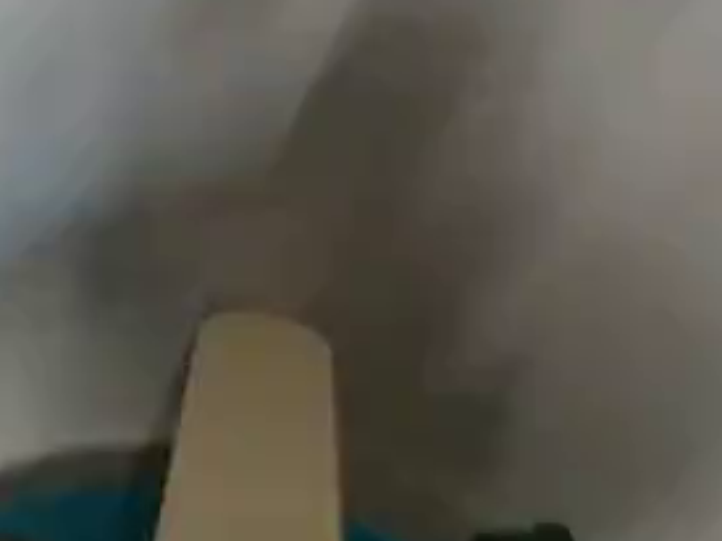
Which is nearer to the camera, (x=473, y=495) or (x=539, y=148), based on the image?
(x=539, y=148)

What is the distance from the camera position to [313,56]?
0.691ft

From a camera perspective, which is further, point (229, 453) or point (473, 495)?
point (473, 495)

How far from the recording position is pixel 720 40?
21.5cm

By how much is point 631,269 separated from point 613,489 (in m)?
0.071

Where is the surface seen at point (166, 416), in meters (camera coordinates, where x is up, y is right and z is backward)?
(-0.037, -0.050, -0.260)

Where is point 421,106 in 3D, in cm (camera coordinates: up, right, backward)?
(3.5, 1.3, -21.8)

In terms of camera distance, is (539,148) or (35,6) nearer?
(35,6)

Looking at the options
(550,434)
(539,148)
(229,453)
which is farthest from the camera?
(550,434)

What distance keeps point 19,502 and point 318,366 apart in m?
0.102

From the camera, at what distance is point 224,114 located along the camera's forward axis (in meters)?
0.216

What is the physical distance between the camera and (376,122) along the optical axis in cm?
22.0

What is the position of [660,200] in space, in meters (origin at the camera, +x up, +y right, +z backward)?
(0.016, 0.068, -0.234)

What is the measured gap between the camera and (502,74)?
0.216 metres

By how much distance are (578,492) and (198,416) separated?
0.125 meters

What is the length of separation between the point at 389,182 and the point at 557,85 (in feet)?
0.138

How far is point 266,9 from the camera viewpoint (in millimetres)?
205

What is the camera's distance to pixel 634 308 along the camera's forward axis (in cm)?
25.0

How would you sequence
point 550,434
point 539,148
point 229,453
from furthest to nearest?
point 550,434
point 539,148
point 229,453

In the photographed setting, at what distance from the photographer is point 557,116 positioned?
8.73 inches

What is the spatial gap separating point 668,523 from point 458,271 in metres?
0.107

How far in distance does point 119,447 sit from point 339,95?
0.370 feet

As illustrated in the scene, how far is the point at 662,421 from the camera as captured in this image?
0.886 ft
